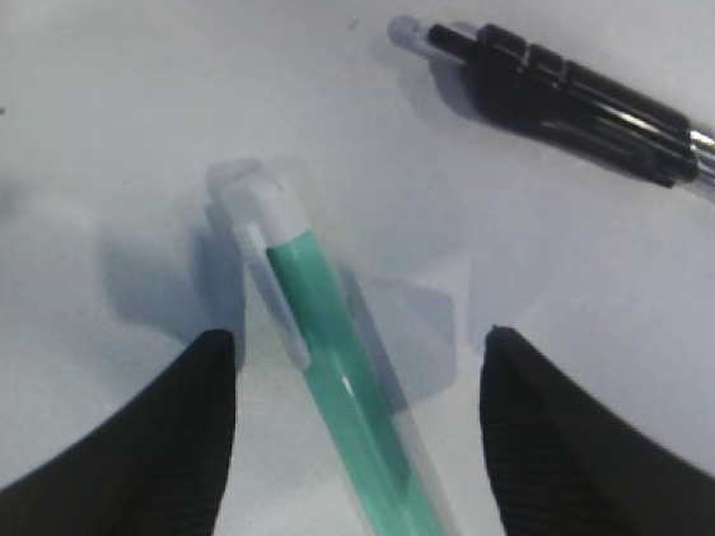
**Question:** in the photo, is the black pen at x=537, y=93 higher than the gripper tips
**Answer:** Yes.

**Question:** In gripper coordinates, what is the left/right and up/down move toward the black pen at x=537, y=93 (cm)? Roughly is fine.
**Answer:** Move the gripper 3 cm to the right and 5 cm up.

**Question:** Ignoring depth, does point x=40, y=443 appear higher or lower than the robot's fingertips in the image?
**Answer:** In the image, point x=40, y=443 appears lower than the robot's fingertips.

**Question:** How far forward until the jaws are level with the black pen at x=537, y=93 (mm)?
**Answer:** Something like 14 mm.

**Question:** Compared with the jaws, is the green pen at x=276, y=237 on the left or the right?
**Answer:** Left, judging by the image.

